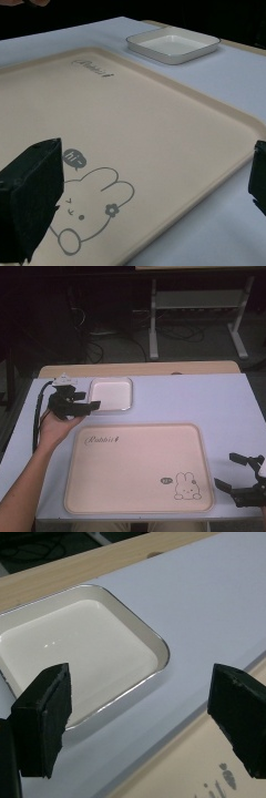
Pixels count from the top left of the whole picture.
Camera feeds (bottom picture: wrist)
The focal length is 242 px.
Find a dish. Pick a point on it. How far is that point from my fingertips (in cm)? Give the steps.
Where the fingertips would meet: at (140, 681), depth ~ 11.4 cm
Dish: at (73, 643), depth ~ 27.1 cm
Ahead = object depth - fingertip depth = 27.1 - 11.4 = 15.7 cm
Right of the fingertips ~ -6.2 cm
Down from the fingertips ~ -3.2 cm
Distance = sqrt(ahead**2 + right**2 + down**2) = sqrt(15.7**2 + (-6.2)**2 + (-3.2)**2) = 17.2 cm
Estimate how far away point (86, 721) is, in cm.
22.0
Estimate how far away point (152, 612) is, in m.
0.314
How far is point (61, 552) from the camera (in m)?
1.705
